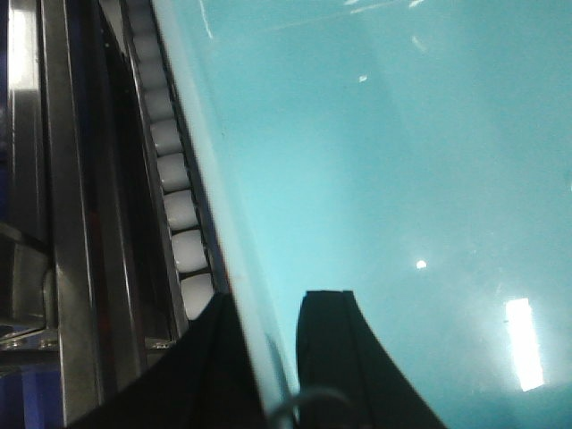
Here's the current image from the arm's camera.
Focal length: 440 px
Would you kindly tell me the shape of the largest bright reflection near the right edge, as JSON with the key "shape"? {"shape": "elongated rectangle"}
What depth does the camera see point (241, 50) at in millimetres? 221
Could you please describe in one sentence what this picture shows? Dark gripper fingers at the bottom edge reach over a smooth, shiny turquoise surface with a raised rim, beside metal rails and a row of small white rollers on the left.
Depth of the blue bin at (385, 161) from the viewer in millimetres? 205
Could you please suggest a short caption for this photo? Gripper over a turquoise surface
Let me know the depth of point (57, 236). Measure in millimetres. 317
